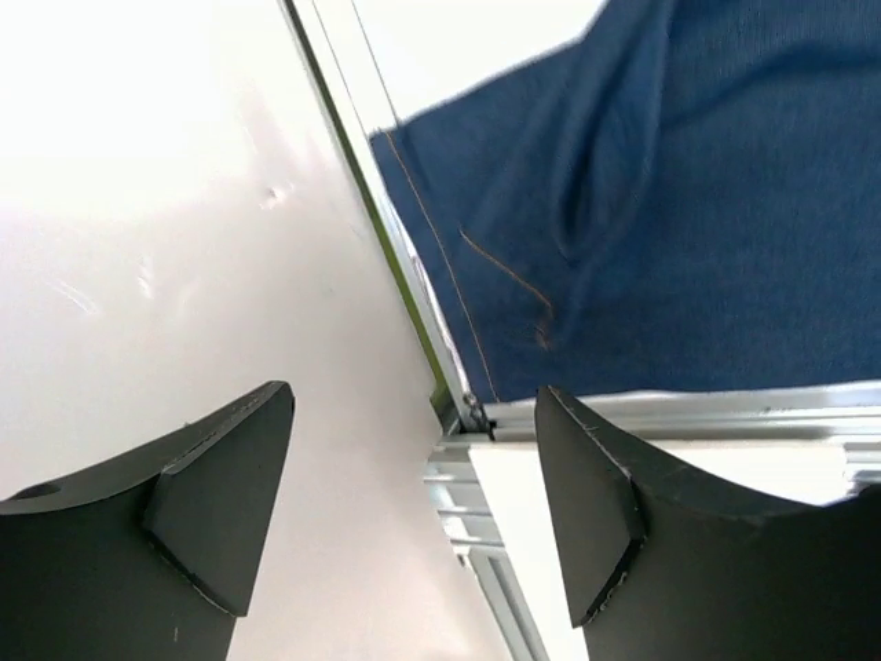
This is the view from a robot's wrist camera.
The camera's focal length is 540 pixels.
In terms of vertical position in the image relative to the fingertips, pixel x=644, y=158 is further up.
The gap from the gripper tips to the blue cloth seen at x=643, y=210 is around 14.0 centimeters.
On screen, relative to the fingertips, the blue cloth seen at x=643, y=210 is higher.
